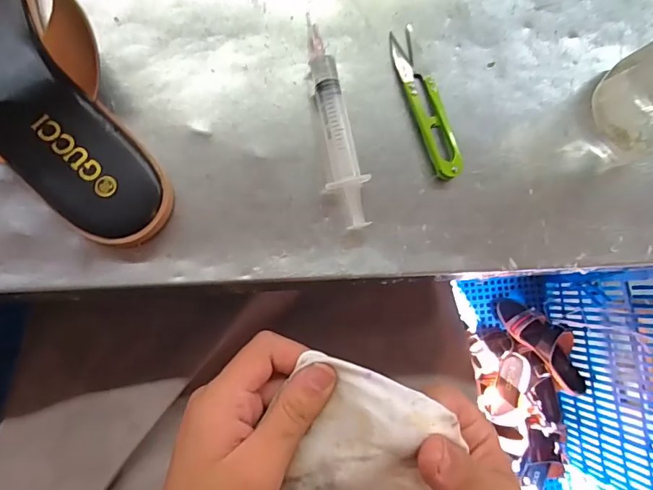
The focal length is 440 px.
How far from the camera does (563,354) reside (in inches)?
39.77

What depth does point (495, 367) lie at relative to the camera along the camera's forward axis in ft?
3.330

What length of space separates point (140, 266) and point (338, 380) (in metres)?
0.130

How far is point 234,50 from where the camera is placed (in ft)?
0.907

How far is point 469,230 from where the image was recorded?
0.293 m

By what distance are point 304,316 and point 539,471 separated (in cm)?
97.8

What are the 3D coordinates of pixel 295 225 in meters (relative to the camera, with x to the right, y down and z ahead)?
(-0.019, -0.012, 0.274)

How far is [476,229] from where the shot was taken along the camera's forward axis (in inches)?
11.57

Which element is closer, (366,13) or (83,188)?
(83,188)

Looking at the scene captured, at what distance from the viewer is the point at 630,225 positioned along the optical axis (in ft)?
1.016

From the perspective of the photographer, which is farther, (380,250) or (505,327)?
(505,327)

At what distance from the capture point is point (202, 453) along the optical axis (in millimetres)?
213

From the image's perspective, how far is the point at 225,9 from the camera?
0.907ft

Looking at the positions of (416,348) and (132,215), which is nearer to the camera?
(132,215)

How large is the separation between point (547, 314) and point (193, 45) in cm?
106.7

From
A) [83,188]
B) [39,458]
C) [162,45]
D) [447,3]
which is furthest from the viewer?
[39,458]

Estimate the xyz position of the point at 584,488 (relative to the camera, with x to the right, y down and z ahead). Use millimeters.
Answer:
(597, 564, 1028)

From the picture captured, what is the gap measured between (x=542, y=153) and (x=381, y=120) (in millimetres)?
116

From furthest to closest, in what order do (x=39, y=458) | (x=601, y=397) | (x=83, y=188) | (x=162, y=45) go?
(x=601, y=397) → (x=39, y=458) → (x=162, y=45) → (x=83, y=188)

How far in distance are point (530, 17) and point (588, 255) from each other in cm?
17.0

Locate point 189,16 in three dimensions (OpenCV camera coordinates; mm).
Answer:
(-84, -140, 272)

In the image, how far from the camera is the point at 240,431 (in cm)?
22.2

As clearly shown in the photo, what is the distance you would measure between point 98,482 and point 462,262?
29.6 cm
